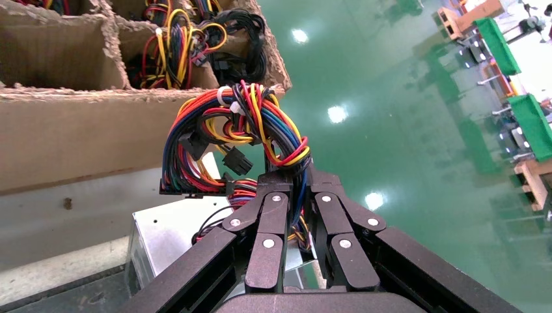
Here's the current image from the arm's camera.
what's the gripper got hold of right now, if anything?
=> it's holding a bundle of multicolored wires.
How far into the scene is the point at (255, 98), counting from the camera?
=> 136 mm.
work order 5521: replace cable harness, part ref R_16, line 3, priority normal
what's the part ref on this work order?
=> the part ref is R_16.
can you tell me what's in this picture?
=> a black robot gripper is holding a bundle of colorful cables near a divided cardboard box, with a shiny green floor in the background.
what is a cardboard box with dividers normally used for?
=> storing and sorting items separately
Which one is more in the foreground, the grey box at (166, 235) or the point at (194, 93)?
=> The grey box at (166, 235).
